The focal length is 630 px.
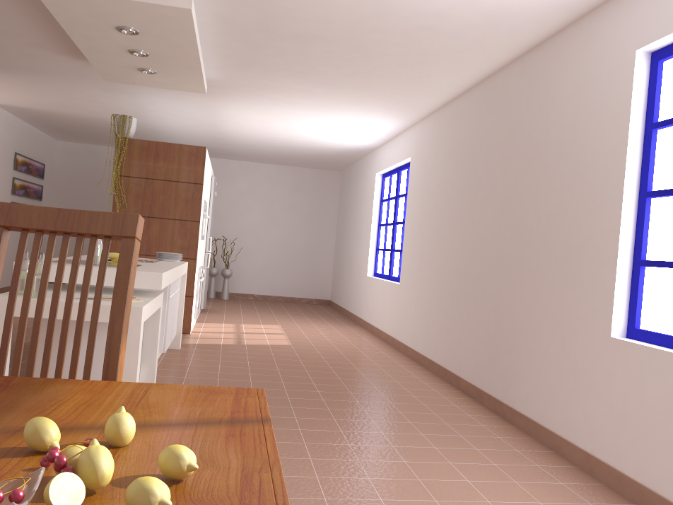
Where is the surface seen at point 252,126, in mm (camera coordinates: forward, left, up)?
(7983, 1066, 1597)

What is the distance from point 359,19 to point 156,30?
4.39 feet

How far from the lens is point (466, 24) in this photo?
3917mm

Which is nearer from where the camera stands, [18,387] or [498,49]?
[18,387]

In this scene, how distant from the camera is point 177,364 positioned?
16.5 ft

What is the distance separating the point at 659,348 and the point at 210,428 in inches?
97.8

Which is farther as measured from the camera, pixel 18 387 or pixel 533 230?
pixel 533 230

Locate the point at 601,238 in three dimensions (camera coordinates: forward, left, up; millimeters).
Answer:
(3272, -1384, 76)

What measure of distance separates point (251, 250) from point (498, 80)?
7335mm

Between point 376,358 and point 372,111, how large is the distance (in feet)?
8.31

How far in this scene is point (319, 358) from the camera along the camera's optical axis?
19.3ft

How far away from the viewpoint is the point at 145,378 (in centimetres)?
409

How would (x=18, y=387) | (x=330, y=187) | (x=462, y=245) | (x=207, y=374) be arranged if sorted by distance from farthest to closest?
1. (x=330, y=187)
2. (x=462, y=245)
3. (x=207, y=374)
4. (x=18, y=387)

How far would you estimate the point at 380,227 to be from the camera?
28.5ft

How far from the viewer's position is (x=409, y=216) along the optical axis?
6.88 m

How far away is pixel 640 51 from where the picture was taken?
10.2 ft

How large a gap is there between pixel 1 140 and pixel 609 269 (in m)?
7.92

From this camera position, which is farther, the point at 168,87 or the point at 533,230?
the point at 168,87

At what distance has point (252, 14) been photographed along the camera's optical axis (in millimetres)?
4071

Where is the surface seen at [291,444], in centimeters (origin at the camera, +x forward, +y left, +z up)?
(324, 23, -99)

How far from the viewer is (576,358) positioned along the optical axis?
340cm

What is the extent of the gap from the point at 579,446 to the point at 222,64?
156 inches

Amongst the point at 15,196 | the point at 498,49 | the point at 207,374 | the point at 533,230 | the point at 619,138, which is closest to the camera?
the point at 619,138
